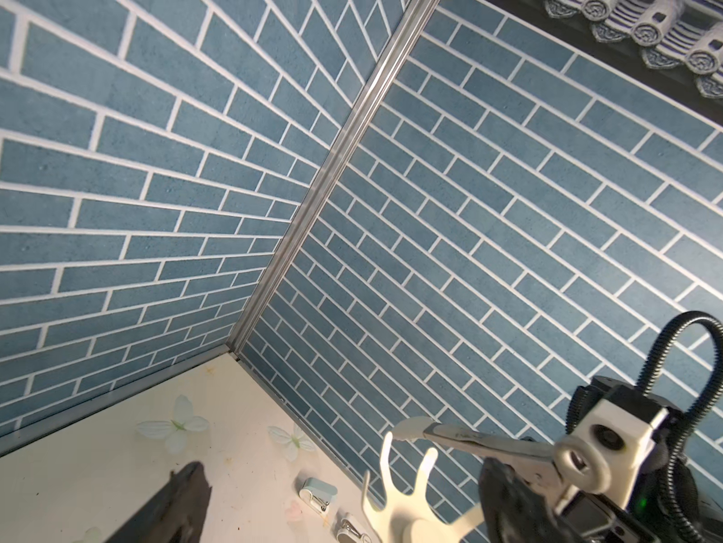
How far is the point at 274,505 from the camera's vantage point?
498mm

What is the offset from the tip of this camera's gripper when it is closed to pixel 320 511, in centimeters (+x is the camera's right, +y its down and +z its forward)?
(-7.3, 36.6, 44.9)

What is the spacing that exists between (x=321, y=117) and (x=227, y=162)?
200 mm

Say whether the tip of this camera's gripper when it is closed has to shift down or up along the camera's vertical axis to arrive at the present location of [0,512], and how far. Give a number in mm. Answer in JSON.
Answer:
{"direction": "down", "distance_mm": 197}

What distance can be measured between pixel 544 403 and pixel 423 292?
11.62 inches

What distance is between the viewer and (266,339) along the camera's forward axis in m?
0.761

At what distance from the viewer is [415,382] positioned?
65.5 centimetres

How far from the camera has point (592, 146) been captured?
53.2 cm

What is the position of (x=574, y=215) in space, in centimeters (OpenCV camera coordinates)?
(35.8, -8.6, 54.6)

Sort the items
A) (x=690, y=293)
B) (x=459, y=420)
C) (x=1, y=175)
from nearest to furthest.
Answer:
(x=1, y=175) → (x=690, y=293) → (x=459, y=420)

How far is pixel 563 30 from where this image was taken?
0.534m

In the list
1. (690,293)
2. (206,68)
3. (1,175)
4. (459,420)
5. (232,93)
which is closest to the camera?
(1,175)

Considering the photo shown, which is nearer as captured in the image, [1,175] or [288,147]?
[1,175]

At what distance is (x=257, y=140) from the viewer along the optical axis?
17.59 inches

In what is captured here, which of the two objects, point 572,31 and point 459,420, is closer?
point 572,31

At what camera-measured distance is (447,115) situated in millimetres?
595

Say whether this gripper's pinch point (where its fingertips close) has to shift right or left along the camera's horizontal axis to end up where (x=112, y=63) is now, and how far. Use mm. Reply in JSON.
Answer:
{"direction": "left", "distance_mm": 205}

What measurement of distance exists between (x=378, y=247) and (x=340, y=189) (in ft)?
0.478

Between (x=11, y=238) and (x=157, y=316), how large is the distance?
0.251 m

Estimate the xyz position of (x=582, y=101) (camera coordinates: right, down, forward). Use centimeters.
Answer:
(35.4, -25.4, 53.2)

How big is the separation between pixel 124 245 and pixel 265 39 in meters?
0.287

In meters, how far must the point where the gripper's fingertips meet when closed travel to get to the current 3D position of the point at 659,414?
0.247

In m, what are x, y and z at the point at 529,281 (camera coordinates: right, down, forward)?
(0.303, 0.020, 0.575)

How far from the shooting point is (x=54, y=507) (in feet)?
1.076

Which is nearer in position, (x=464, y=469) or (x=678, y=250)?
(x=678, y=250)

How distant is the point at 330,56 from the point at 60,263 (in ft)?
1.435

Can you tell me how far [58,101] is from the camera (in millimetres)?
236
